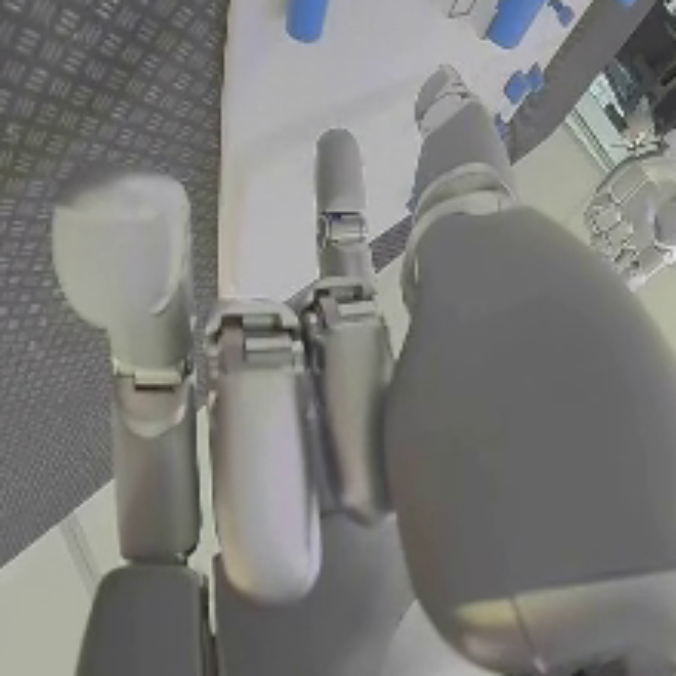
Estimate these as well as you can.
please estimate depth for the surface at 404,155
About 30.9 centimeters.
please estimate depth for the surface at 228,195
About 21.0 centimeters.
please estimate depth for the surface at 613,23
About 41.0 centimeters.
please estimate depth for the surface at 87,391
About 26.7 centimeters.
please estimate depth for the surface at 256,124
About 17.8 centimeters.
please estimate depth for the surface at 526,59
About 30.9 centimeters.
